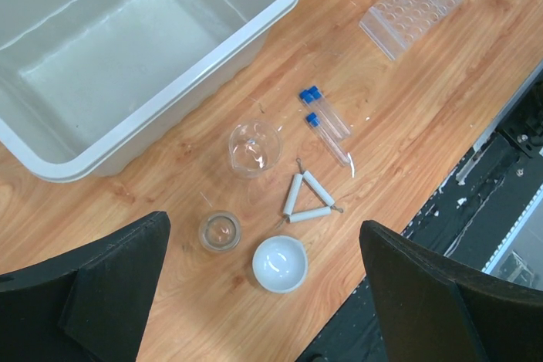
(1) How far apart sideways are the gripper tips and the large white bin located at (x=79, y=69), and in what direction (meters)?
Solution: left: 0.229
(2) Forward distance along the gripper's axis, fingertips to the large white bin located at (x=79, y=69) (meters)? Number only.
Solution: 0.276
